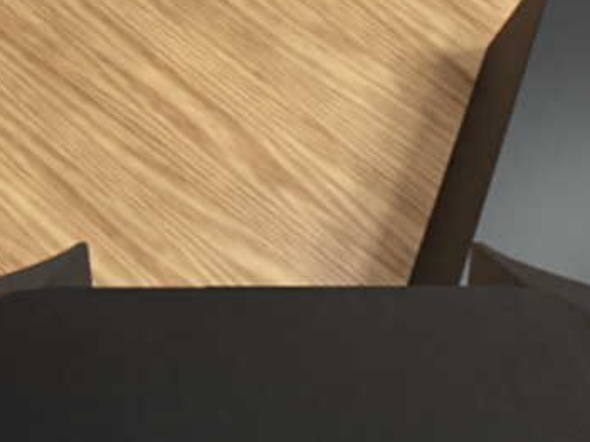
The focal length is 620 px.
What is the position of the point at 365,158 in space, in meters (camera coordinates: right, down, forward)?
(0.033, -0.029, 0.289)

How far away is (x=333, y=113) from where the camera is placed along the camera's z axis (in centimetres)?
29.4

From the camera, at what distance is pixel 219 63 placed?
0.295 meters

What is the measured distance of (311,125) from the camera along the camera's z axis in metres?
0.291

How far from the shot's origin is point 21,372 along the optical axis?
62 millimetres

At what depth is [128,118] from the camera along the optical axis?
0.283 metres

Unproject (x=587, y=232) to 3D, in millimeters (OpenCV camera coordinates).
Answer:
(97, 4, 206)

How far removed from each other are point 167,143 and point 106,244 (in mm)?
53

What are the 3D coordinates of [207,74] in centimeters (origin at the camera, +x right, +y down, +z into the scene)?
(-4.2, -7.0, 29.3)

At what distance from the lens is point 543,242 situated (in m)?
0.203

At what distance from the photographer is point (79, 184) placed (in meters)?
0.272

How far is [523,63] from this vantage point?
22.4 cm

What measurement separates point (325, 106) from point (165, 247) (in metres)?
0.101

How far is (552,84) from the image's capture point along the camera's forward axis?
220mm
